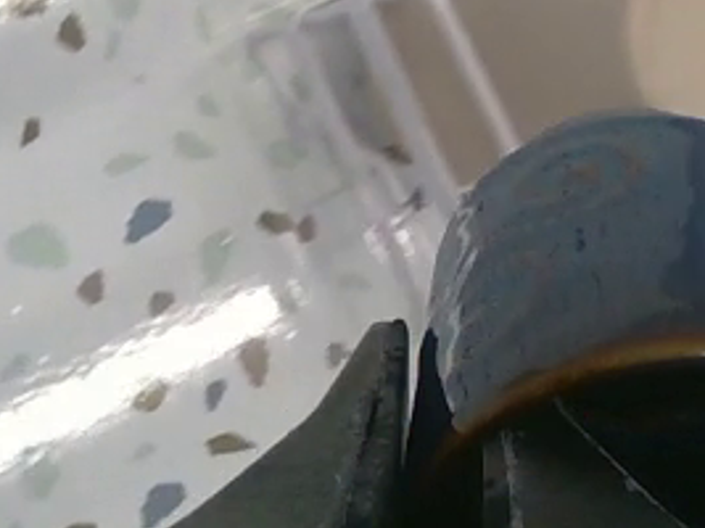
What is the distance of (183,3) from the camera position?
381 mm

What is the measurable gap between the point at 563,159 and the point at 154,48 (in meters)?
0.265

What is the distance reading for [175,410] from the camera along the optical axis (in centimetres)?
39.5

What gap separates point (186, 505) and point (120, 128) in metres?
0.140

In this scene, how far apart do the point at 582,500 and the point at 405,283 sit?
347 millimetres

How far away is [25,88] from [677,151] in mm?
279

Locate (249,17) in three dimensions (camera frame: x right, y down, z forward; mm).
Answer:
(-38, -93, 392)

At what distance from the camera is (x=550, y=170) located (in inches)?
5.52

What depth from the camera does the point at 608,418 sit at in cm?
11.4

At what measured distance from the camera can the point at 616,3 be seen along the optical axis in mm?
256

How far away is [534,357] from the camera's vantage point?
0.358ft

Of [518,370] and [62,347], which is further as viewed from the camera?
[62,347]

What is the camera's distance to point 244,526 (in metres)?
0.083

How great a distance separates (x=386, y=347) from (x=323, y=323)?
0.935 ft

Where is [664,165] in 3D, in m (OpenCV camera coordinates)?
(0.041, -0.013, 0.131)

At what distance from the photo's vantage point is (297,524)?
8.3cm

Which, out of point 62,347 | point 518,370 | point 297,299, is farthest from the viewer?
point 297,299

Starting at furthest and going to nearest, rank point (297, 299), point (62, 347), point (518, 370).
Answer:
point (297, 299)
point (62, 347)
point (518, 370)

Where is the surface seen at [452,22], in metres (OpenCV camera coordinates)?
(0.027, -0.064, 0.269)

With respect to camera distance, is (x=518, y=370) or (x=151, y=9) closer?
(x=518, y=370)

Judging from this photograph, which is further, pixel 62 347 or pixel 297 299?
pixel 297 299

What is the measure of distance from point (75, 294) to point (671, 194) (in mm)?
286

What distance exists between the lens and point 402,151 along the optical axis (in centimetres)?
42.4
